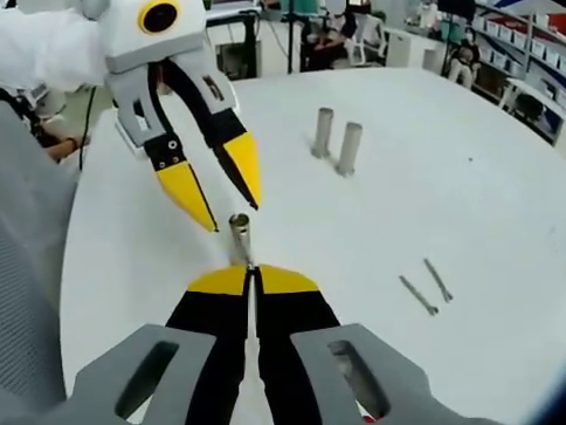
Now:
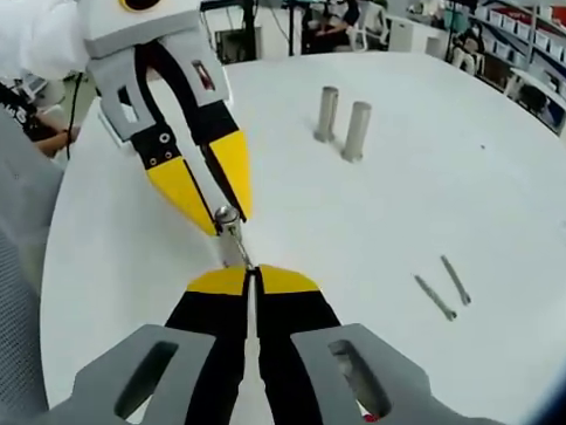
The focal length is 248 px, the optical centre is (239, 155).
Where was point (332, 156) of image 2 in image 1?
[327, 171]
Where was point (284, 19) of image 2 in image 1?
[284, 34]
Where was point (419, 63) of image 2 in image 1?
[415, 79]
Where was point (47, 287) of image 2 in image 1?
[65, 287]
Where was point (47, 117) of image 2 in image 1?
[50, 126]
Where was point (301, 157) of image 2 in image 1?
[299, 171]
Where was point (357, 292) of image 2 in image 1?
[348, 289]
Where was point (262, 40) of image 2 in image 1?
[262, 53]
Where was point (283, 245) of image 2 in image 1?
[283, 248]
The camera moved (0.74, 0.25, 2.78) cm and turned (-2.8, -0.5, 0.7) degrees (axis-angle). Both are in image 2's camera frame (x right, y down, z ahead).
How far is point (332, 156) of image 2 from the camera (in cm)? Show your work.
Match in image 1: (327, 171)
Lens distortion: small
Corrected for the turn = (327, 171) rotated by (2.8, 0.5, -0.7) degrees = (329, 158)
Disparity in x = 329 − 332 = -3 px, too small to triangulate
Depth ≈ 26.3 cm
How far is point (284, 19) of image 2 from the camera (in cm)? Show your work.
Match in image 1: (284, 34)
Lens distortion: too large to triangulate
Depth ≈ 191.3 cm
